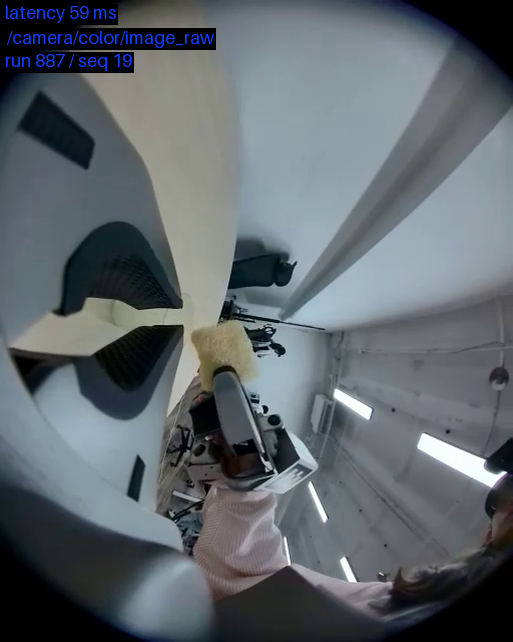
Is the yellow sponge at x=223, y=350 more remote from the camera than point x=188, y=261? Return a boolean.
false
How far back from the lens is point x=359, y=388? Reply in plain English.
Its depth is about 108.9 inches.
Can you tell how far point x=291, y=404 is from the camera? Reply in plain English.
Looks like 151.7 inches.
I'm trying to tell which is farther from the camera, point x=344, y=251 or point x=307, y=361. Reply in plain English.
Point x=307, y=361 is further away.
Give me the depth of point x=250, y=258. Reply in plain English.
Somewhere near 41.5 inches.
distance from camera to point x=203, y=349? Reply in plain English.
Estimated at 5.6 inches.
